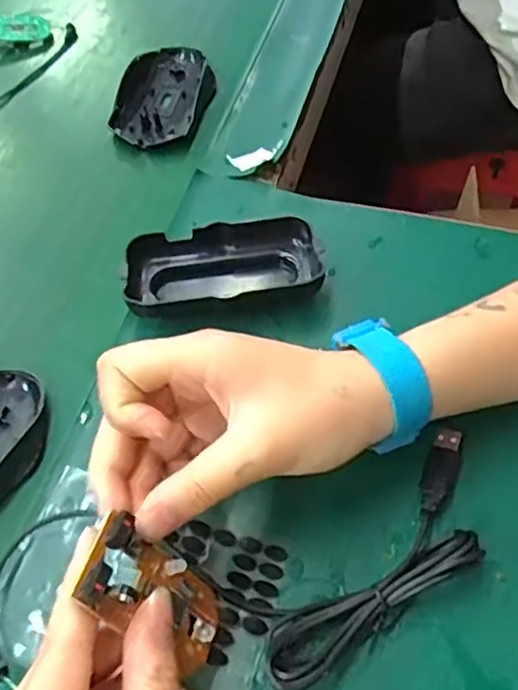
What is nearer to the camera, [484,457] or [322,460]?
[322,460]

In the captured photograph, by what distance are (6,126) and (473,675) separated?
0.481 metres

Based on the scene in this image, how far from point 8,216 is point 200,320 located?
0.186m

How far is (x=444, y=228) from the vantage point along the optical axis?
0.407 m

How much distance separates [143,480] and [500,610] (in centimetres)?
16.3

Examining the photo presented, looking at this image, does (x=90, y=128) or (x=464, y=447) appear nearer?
(x=464, y=447)

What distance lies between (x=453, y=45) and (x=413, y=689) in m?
0.683

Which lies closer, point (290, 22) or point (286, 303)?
point (286, 303)

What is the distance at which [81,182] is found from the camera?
47.6cm

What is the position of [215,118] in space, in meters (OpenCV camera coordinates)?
(-0.032, -0.169, 0.486)

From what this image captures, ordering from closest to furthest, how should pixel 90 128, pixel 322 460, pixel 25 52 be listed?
pixel 322 460
pixel 90 128
pixel 25 52

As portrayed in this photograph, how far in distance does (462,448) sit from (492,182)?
67.7 cm

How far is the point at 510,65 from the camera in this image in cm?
72.9

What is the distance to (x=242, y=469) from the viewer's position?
10.34 inches

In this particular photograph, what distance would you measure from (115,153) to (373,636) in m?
0.366

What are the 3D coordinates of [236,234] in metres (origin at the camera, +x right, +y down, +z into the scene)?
(-0.013, -0.065, 0.389)

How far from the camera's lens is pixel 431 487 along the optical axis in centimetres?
31.2

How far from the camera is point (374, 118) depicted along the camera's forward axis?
943 mm

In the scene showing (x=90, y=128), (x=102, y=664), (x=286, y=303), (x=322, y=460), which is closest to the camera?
(x=102, y=664)

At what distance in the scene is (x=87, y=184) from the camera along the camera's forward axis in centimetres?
47.5

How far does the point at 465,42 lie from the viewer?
0.727 metres

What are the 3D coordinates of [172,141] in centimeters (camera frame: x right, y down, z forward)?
(-6.2, -14.7, 47.4)

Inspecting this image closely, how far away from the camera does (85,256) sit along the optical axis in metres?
0.442
